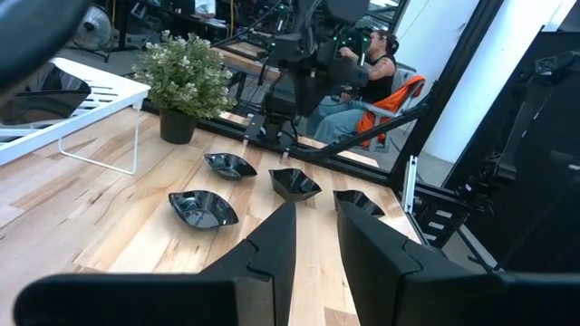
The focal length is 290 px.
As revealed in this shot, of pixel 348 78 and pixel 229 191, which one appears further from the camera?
pixel 229 191

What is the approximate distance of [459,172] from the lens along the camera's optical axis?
102.30 inches

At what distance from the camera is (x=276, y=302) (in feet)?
0.201

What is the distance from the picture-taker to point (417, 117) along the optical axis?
27.99 inches

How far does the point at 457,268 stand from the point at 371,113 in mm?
2248

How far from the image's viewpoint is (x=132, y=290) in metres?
0.035

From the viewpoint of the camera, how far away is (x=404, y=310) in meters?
0.058

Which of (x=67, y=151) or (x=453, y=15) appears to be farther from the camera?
(x=453, y=15)

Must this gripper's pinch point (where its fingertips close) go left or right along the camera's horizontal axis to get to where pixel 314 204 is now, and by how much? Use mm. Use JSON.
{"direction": "right", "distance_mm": 35}

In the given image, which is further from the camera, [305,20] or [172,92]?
[172,92]

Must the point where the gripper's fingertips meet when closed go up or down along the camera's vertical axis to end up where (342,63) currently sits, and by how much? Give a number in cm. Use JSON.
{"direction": "up", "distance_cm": 17.5}

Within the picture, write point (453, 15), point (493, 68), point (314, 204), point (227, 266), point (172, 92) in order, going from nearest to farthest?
point (227, 266), point (172, 92), point (314, 204), point (493, 68), point (453, 15)

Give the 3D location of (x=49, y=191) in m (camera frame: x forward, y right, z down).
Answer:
(0.408, -0.341, 0.036)

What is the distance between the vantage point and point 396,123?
0.718 m

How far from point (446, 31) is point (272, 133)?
367.1 cm

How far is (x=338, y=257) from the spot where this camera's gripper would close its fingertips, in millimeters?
402

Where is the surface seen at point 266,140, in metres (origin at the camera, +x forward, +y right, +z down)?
(0.762, -0.065, -0.065)

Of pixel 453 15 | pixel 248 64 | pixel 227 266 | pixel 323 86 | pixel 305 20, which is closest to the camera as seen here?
pixel 227 266

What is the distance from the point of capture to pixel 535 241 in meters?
1.883

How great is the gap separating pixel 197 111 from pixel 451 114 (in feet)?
11.632

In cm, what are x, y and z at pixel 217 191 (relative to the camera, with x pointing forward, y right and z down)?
(53.4, -13.6, 4.6)

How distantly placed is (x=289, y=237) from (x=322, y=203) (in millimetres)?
546

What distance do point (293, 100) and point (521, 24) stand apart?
338.5 centimetres

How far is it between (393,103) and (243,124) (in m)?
1.730

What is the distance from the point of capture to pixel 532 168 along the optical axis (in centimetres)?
204.4

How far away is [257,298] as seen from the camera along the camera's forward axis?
0.043 m

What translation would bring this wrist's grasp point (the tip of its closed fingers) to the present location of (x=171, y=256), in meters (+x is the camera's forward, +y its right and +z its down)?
(0.268, -0.165, 0.098)
